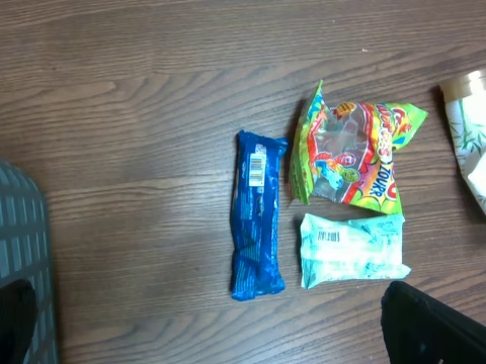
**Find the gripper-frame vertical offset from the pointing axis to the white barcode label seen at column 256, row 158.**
down: 6.3 cm

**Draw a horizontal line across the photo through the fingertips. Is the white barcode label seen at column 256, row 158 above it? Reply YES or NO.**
YES

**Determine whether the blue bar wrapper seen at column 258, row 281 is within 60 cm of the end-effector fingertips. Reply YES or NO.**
YES

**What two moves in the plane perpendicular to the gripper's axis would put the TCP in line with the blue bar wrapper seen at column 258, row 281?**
right: 5.8 cm and down: 17.8 cm

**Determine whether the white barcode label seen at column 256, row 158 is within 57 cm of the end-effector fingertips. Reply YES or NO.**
YES

